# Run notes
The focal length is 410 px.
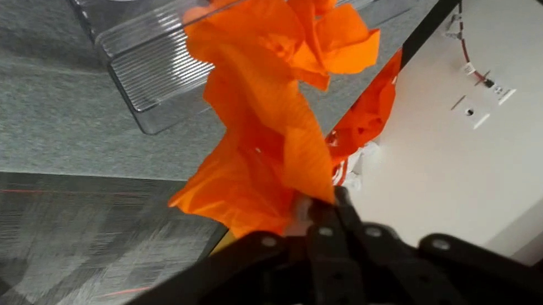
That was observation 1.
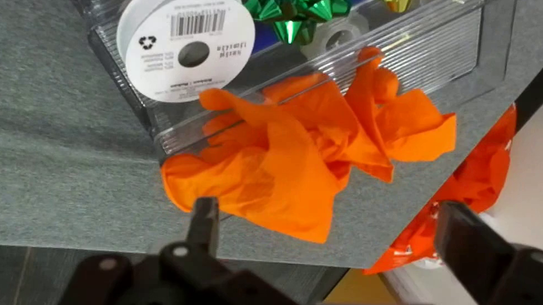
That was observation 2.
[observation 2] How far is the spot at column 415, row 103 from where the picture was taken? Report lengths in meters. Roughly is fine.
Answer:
0.3 meters.
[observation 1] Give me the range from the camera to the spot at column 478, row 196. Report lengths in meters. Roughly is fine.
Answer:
1.4 meters.
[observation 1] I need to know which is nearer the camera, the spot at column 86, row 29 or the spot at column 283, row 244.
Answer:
The spot at column 283, row 244.
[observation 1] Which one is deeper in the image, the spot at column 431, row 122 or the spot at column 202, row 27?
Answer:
The spot at column 431, row 122.
